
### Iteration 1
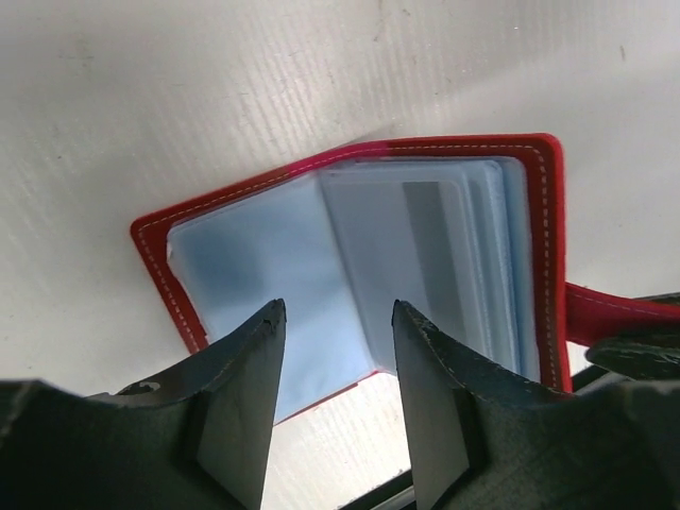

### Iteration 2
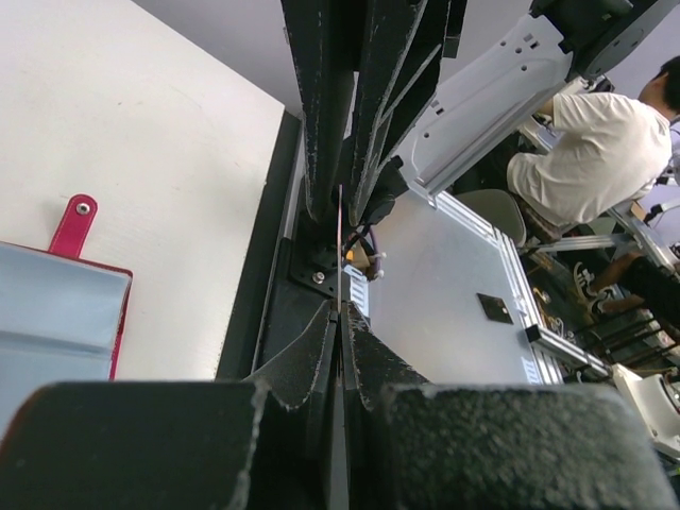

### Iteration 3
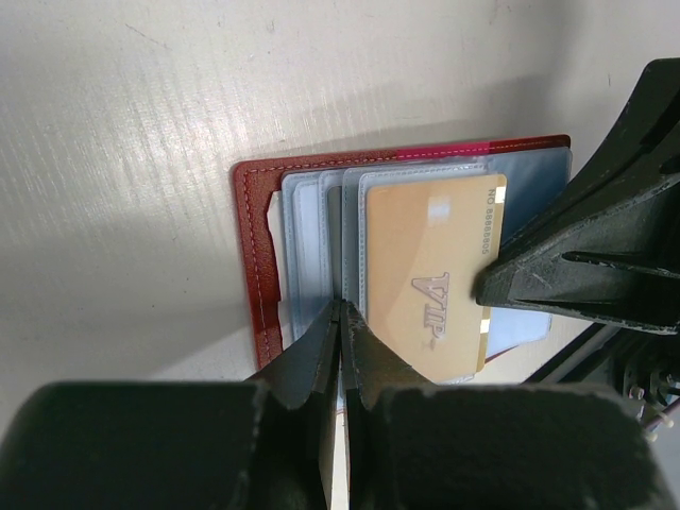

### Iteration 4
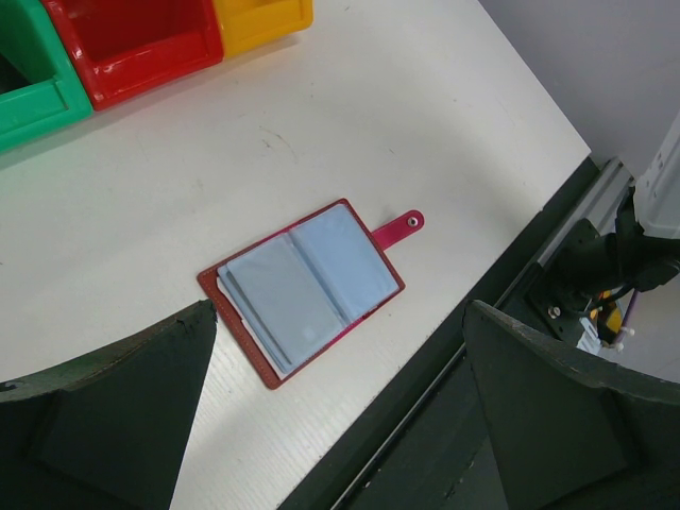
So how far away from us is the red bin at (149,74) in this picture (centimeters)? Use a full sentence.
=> The red bin at (149,74) is at a depth of 31.0 centimeters.
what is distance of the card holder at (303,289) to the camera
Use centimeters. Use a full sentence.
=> The depth at the card holder at (303,289) is 33.7 centimeters.
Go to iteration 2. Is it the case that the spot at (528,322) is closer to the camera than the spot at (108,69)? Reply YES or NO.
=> NO
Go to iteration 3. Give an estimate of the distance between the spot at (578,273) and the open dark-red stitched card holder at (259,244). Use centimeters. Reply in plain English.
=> Straight-line distance, the spot at (578,273) to the open dark-red stitched card holder at (259,244): 12.2 centimeters.
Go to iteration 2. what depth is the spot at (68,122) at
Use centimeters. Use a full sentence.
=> The camera sees the spot at (68,122) at a depth of 39.3 centimeters.
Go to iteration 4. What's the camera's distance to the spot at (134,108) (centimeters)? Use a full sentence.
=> From the lens, the spot at (134,108) is about 32.9 centimeters away.
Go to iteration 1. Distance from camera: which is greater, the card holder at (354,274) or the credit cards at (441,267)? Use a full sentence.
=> Between the card holder at (354,274) and the credit cards at (441,267), the object deeper in the scene is the card holder.
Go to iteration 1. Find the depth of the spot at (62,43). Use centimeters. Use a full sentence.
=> The distance between the camera and the spot at (62,43) comes out to 11.8 centimeters.
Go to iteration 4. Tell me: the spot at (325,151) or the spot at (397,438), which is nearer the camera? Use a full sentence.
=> Measured from the camera, the closer of the spot at (325,151) and the spot at (397,438) is the spot at (397,438).
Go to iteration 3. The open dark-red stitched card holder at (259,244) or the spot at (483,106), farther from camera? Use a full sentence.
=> Looking at the open dark-red stitched card holder at (259,244) and the spot at (483,106), the one further back is the spot at (483,106).
